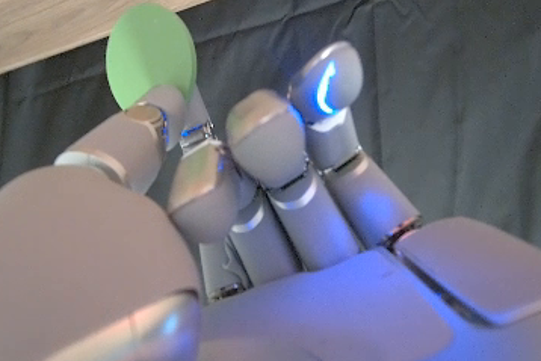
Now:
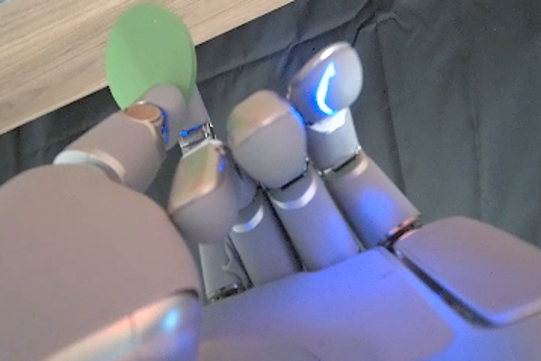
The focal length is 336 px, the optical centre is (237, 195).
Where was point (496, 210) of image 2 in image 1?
[470, 208]
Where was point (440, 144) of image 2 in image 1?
[423, 135]
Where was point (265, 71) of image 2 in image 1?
[256, 41]
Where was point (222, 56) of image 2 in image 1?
[214, 21]
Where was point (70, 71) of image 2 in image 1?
[58, 17]
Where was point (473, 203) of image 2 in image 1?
[448, 198]
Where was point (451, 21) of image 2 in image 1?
[447, 11]
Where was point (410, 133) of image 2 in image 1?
[394, 121]
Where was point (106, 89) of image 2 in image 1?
[97, 43]
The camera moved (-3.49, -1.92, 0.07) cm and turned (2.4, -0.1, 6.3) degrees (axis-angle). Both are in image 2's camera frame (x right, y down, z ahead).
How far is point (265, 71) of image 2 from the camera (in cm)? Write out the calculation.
Match in image 1: (256, 41)
Lens distortion: small, but non-square pixels can throw off triangulation
Estimated depth ~ 52.1 cm
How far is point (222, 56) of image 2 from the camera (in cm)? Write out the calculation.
Match in image 1: (214, 21)
Lens distortion: small, but non-square pixels can throw off triangulation
Estimated depth ~ 53.2 cm
